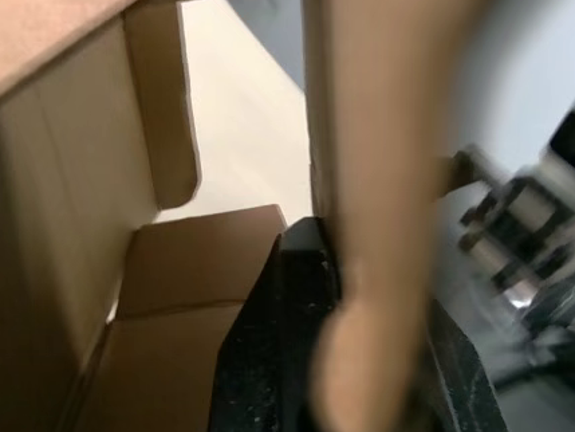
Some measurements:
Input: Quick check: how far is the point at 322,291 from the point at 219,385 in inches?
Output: 0.7
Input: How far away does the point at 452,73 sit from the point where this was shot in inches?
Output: 2.8
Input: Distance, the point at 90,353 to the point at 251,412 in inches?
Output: 2.6
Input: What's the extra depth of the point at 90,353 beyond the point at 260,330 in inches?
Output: 1.8
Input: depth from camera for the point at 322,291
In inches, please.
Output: 2.9
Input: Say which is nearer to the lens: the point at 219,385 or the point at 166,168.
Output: point at 219,385
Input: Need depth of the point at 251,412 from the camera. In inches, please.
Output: 2.4
